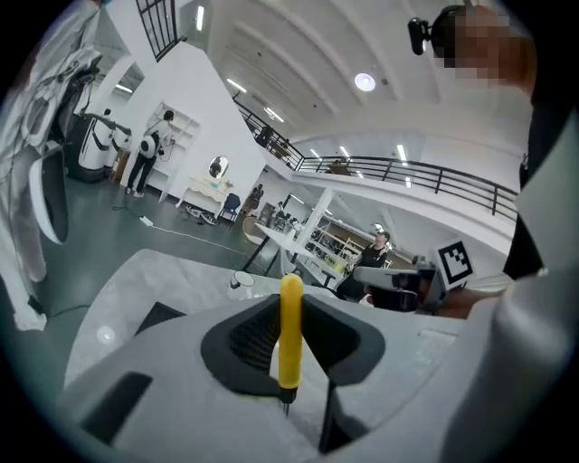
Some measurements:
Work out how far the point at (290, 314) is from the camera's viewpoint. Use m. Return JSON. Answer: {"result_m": 0.09}
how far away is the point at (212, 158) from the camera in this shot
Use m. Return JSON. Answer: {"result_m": 2.85}
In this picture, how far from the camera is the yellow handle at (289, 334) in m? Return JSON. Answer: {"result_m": 0.09}
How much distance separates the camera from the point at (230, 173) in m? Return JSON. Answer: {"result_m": 3.25}
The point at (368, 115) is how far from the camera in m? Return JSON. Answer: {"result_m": 3.90}
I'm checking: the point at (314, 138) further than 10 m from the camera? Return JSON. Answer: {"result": false}
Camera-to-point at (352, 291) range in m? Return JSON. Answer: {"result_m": 1.60}
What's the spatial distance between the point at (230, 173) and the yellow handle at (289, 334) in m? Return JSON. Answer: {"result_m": 3.82}
